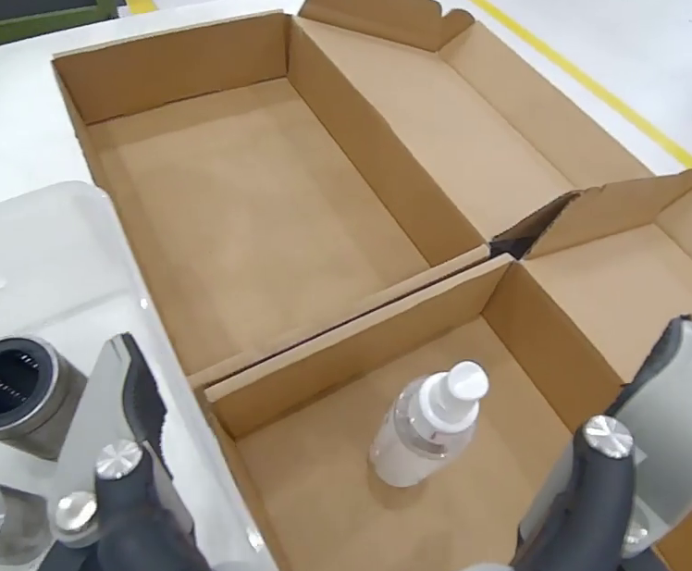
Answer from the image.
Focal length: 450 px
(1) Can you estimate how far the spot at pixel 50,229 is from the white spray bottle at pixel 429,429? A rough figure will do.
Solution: Approx. 24 centimeters
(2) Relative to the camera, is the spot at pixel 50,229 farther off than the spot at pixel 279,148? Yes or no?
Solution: No
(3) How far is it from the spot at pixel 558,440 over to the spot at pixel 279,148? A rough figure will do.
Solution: Approx. 34 centimeters
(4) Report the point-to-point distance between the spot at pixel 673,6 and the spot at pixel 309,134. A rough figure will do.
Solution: Approx. 303 centimeters
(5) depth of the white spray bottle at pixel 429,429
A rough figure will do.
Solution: Approx. 18 centimeters
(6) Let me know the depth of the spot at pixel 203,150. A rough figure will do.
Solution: Approx. 41 centimeters
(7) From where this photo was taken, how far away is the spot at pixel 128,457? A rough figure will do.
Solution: Approx. 9 centimeters
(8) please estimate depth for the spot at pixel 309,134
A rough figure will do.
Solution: Approx. 43 centimeters
